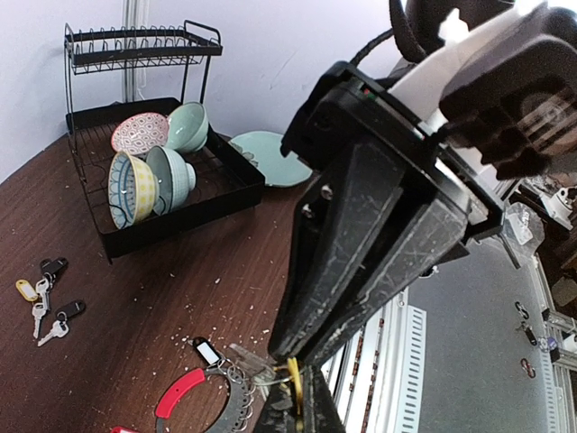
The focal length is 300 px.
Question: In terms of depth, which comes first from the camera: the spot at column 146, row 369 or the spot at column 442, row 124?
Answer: Going with the spot at column 442, row 124.

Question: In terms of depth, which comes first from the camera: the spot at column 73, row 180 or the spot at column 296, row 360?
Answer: Going with the spot at column 296, row 360.

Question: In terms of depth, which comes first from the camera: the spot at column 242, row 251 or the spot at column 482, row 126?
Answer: Going with the spot at column 482, row 126.

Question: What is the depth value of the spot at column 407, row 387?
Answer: The depth is 0.385 m.

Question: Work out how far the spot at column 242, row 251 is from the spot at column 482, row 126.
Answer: 0.444 m or so.

